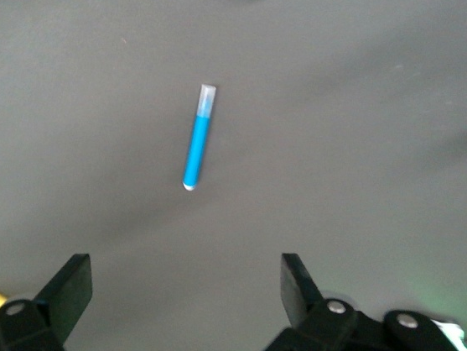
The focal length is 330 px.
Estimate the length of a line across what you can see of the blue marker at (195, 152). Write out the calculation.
Real span ≈ 13.3 cm
Edges: (188, 190), (209, 85)
Span in the image = √((209 - 188)² + (190 - 85)²) = 107 px
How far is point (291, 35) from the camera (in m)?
0.345
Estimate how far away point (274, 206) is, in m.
0.438
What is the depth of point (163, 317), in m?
0.517
